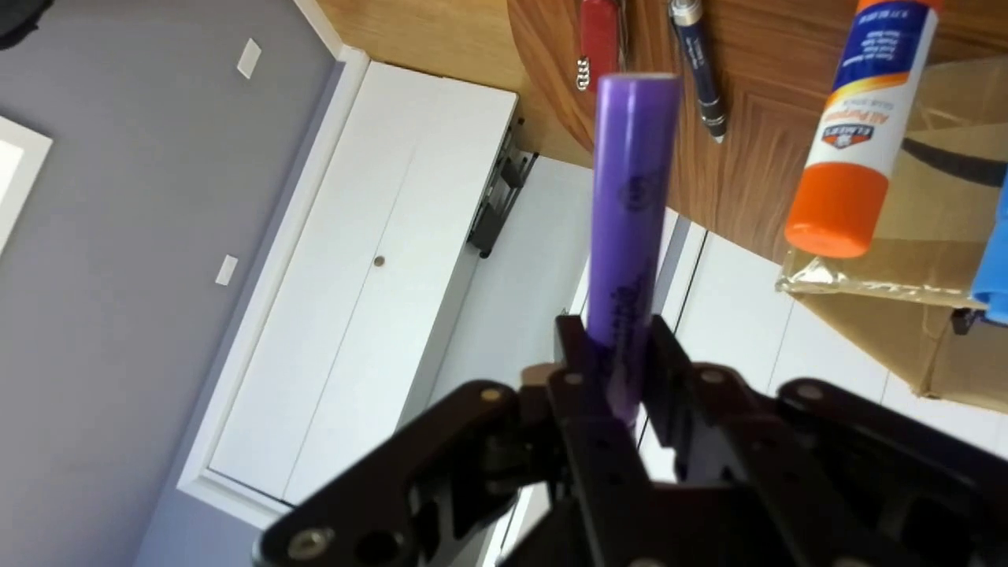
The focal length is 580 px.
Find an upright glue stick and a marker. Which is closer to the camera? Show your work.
Upright glue stick: at (858, 142), depth ≈ 19.3 cm
Marker: at (634, 173), depth ≈ 12.3 cm
Compare the depths: 12.3 < 19.3
Closer: marker
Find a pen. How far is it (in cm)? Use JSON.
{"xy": [698, 72], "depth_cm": 29.1}
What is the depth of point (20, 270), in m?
1.491
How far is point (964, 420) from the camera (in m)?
1.950
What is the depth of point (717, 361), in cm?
215.0
